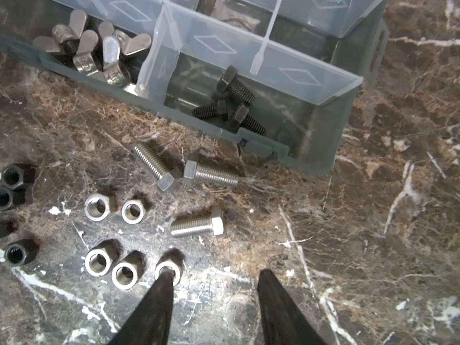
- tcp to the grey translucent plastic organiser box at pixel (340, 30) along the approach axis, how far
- 154 millimetres
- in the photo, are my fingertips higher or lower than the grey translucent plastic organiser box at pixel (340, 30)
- lower
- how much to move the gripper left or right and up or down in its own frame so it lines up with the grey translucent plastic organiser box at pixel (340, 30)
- 114 millimetres right; 117 millimetres up
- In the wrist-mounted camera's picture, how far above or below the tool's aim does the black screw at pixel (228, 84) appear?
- 75 millimetres up
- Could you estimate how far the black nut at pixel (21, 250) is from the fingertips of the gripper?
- 199 millimetres
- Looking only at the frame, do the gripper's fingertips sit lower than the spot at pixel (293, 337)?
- no
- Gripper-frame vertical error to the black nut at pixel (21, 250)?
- 53 millimetres down
